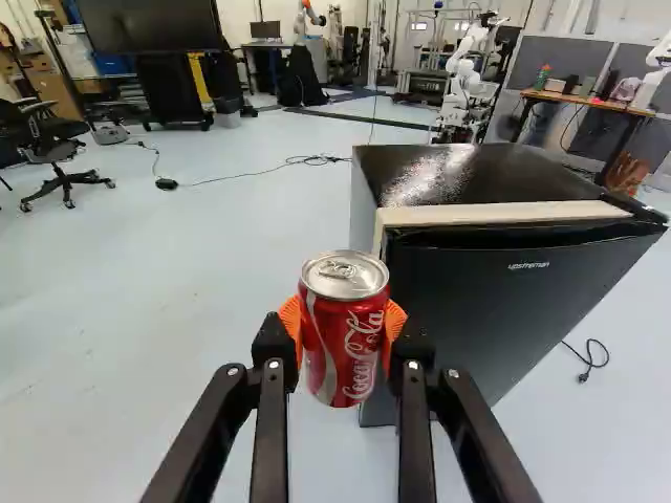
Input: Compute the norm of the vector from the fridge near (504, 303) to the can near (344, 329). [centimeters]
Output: 43.4 centimetres
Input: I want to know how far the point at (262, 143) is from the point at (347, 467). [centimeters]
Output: 341.0 centimetres
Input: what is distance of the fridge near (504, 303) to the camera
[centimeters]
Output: 46.4 centimetres
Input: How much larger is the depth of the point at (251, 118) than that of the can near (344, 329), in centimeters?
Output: 400.8 centimetres
